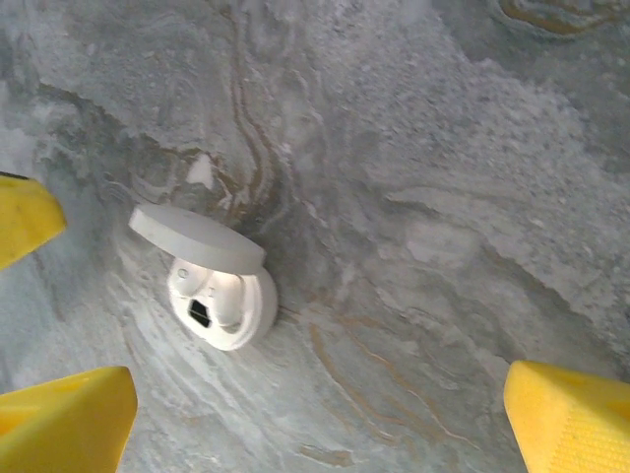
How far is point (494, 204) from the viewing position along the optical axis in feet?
0.413

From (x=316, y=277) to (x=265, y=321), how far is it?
0.028 meters

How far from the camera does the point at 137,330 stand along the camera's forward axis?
0.733 ft

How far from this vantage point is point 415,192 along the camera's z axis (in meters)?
0.141

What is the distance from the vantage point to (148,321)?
0.719 ft

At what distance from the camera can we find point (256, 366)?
0.566 feet

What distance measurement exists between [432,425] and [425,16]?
149 mm

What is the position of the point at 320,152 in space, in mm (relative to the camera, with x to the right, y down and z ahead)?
(2, -37, 166)

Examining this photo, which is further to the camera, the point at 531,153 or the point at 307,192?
the point at 307,192

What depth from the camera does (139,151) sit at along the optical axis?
24.3cm

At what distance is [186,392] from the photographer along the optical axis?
0.641ft

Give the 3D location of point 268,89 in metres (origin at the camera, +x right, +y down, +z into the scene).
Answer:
(-0.024, -0.072, 0.188)

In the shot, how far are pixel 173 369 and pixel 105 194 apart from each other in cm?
13.2

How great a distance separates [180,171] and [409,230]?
14.0cm

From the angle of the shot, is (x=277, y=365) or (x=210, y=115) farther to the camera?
(x=210, y=115)

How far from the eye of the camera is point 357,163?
6.13 inches

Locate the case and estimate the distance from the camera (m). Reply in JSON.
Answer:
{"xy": [236, 313], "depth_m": 0.156}

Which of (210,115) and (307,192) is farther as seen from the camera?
(210,115)
